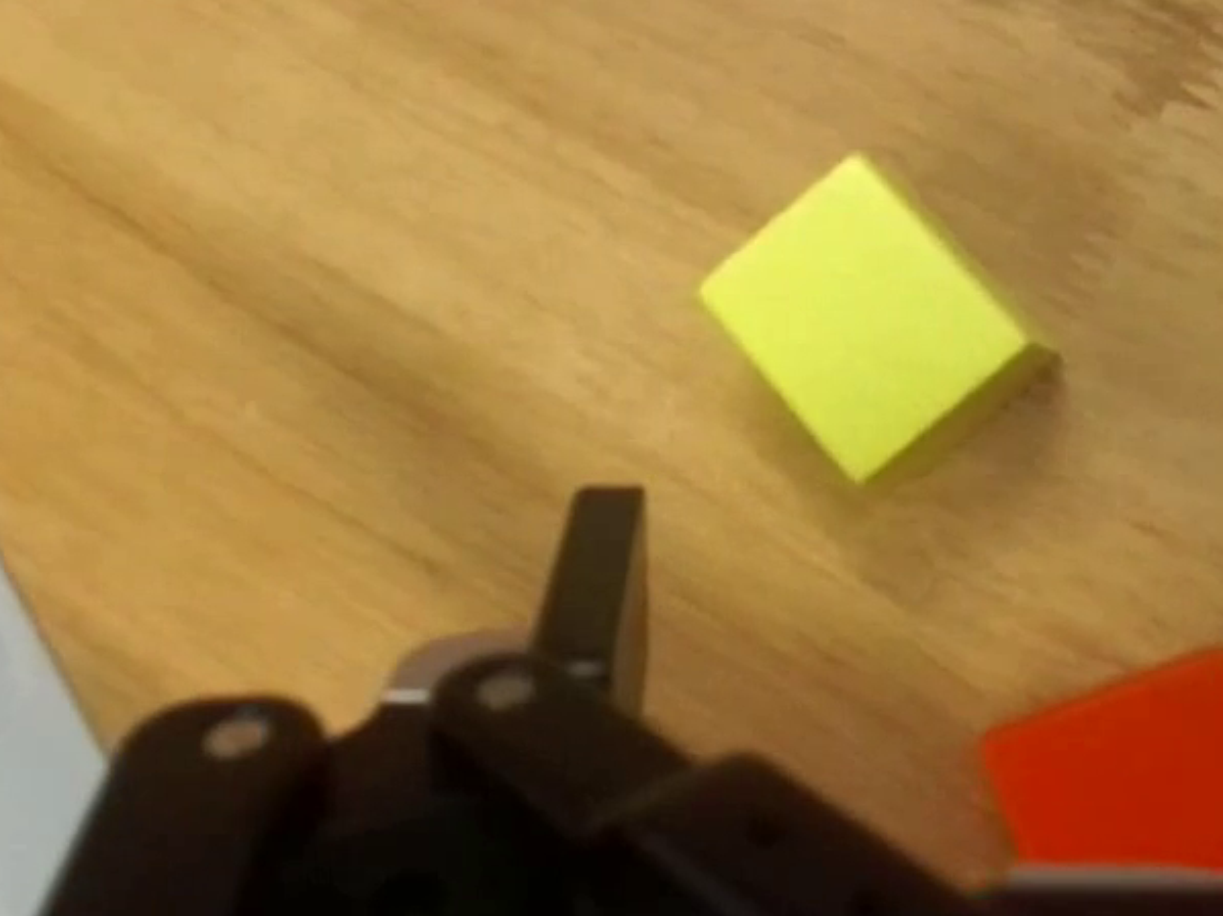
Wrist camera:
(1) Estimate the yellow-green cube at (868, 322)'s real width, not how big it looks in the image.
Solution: 1.2 inches.
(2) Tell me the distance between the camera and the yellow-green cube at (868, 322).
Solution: 7.4 inches.
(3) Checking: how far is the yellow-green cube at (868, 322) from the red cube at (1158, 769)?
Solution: 2.5 inches.
